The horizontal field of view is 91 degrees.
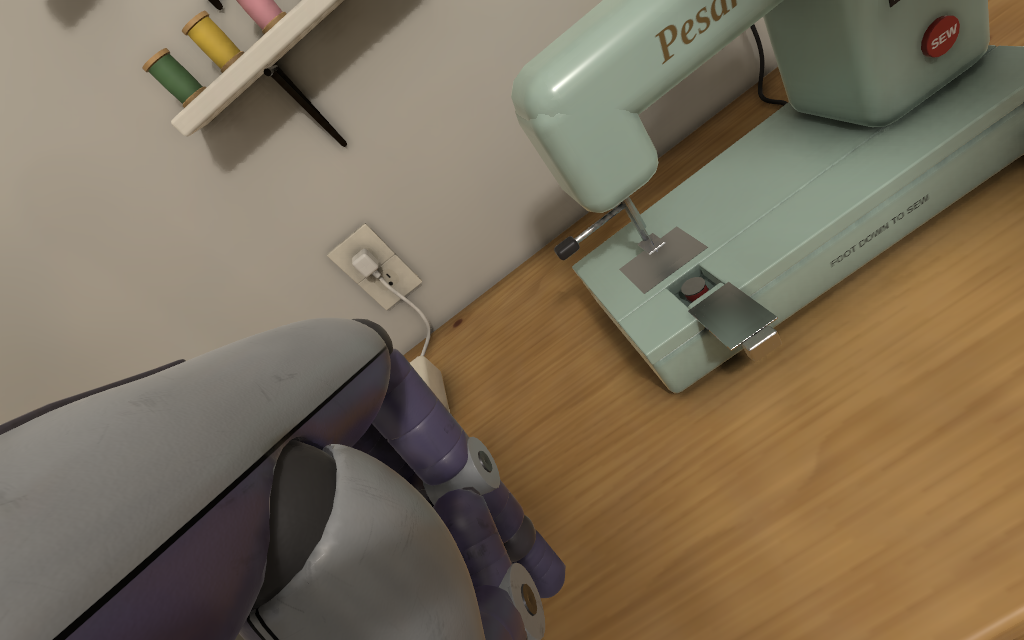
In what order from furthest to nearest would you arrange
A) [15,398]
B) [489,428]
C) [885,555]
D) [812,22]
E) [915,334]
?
1. [15,398]
2. [489,428]
3. [812,22]
4. [915,334]
5. [885,555]

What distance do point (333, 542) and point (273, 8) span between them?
1.918 feet

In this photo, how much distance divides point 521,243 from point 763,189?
374mm

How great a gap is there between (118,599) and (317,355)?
0.054m

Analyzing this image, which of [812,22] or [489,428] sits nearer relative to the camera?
[812,22]

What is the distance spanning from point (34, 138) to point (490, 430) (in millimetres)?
602

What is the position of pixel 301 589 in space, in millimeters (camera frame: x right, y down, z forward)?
(-29, 38, 70)

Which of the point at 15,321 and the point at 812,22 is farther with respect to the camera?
the point at 15,321

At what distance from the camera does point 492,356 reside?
2.168ft

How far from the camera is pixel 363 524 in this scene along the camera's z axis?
0.247ft

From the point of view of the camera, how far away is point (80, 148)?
571 mm

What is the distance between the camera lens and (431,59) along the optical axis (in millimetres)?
612

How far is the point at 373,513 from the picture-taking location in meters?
0.077

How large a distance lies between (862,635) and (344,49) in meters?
0.699

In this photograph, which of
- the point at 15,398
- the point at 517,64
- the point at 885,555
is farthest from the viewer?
the point at 15,398

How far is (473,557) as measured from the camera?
126 mm

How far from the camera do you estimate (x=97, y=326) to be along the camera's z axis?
26.54 inches

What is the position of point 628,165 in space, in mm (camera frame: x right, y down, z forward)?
(91, -121, 392)

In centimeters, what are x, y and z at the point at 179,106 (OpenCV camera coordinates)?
(-38.1, -24.5, 57.4)

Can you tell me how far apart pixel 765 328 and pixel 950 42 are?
26.6 centimetres

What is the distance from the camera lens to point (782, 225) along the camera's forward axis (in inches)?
16.43

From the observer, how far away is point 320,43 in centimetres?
57.7
